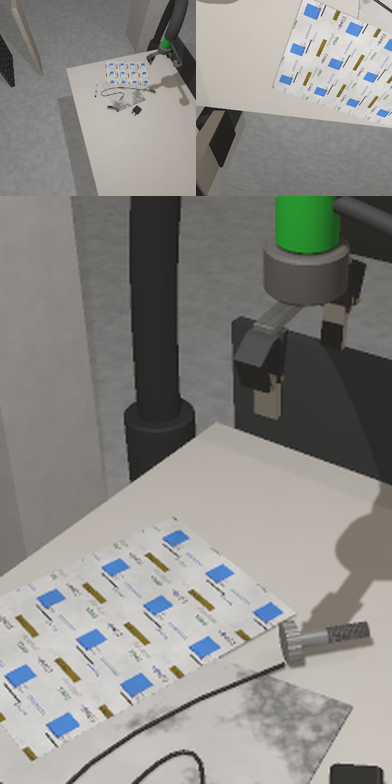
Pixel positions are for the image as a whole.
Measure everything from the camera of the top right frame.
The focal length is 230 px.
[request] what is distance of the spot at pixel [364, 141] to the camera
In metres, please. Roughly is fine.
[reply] 2.01 m
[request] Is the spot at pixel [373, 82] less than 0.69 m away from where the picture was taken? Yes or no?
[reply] yes
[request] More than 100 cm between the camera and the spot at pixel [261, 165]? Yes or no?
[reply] yes
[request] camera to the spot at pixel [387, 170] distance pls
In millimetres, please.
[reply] 2264 mm
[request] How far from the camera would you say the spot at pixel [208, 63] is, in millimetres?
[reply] 490 mm
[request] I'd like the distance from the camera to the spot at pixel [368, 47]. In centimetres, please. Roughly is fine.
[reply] 41 cm
